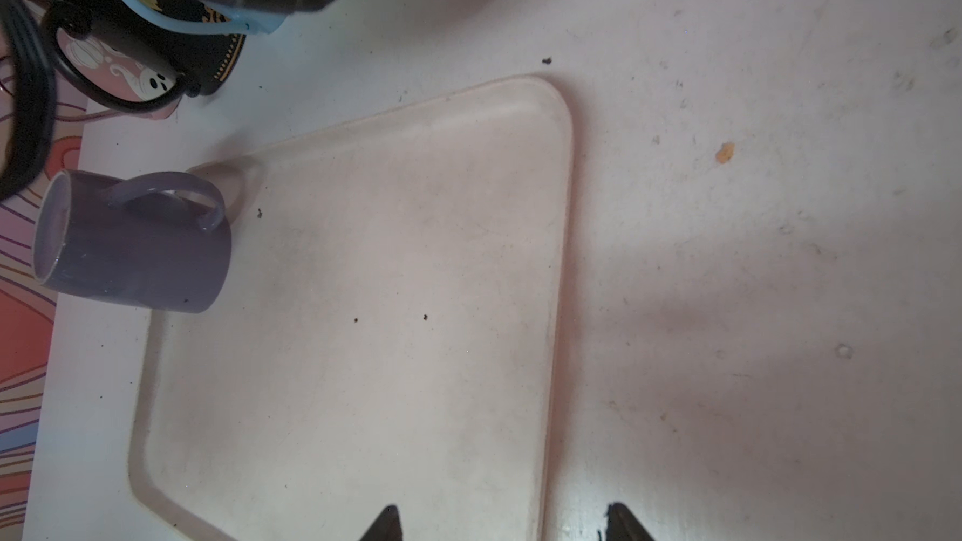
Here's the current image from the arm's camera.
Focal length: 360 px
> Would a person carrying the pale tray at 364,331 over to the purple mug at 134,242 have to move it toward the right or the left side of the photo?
Left.
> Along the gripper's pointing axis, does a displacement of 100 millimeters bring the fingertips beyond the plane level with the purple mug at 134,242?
No.
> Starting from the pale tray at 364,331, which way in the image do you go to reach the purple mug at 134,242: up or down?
Up.
